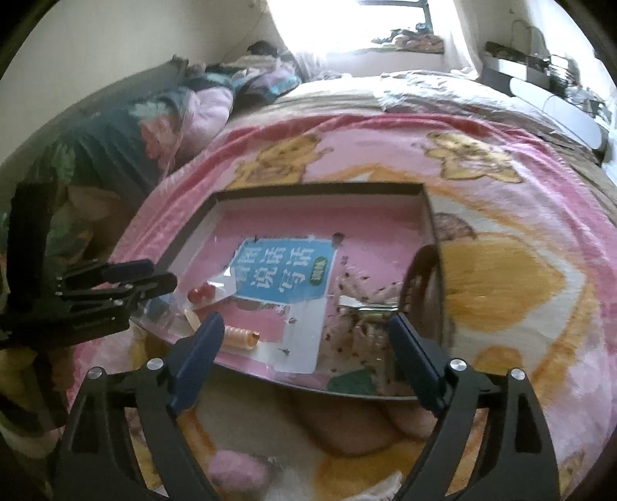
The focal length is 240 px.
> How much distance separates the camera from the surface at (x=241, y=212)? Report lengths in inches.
13.4 inches
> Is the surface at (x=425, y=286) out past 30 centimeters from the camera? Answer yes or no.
No
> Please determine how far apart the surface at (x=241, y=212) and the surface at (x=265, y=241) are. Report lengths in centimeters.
8.7 centimeters
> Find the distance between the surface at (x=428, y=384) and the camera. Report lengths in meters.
0.068 meters
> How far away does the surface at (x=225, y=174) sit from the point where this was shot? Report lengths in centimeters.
46.5 centimeters
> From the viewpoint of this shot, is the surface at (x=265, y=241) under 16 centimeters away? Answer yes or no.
No
